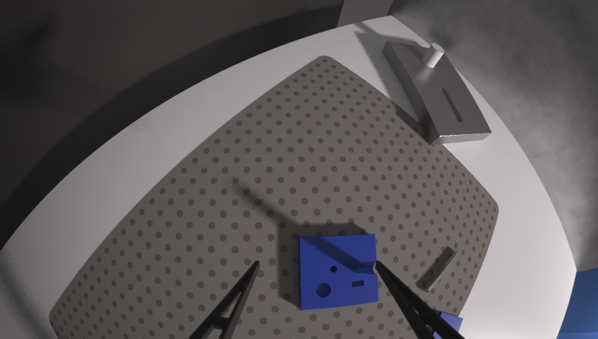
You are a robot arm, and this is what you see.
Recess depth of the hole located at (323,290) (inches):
0.2
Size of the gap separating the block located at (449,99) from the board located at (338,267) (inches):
7.1
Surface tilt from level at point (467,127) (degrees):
0
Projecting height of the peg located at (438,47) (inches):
1.6
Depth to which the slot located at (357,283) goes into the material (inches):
0.2
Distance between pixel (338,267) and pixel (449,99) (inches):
13.7
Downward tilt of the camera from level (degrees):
66
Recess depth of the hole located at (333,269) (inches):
0.4
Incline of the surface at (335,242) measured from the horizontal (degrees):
0
